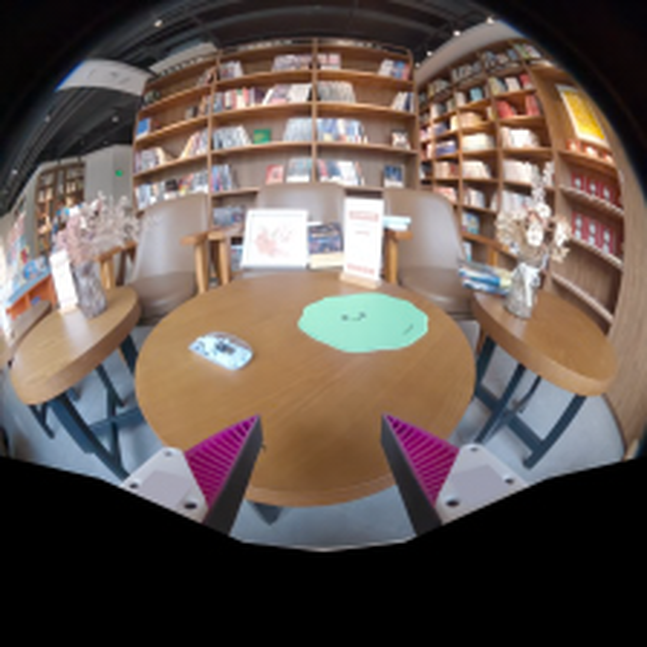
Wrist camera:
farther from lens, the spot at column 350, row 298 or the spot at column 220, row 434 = spot at column 350, row 298
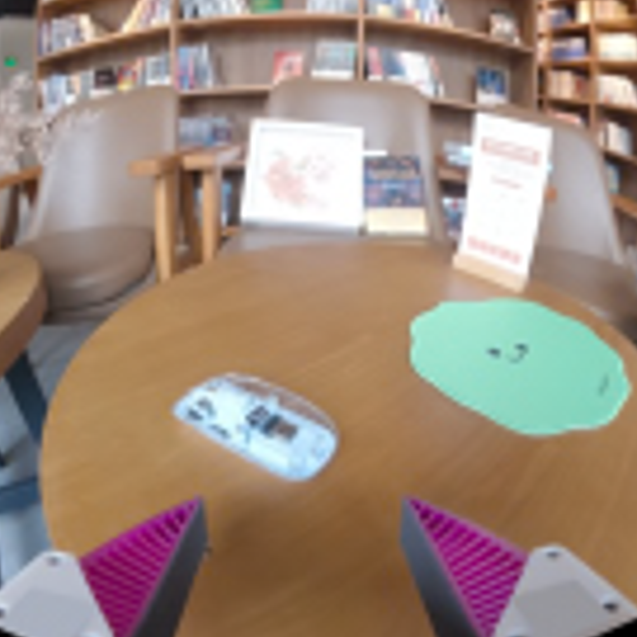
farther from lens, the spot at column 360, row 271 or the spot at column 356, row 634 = spot at column 360, row 271
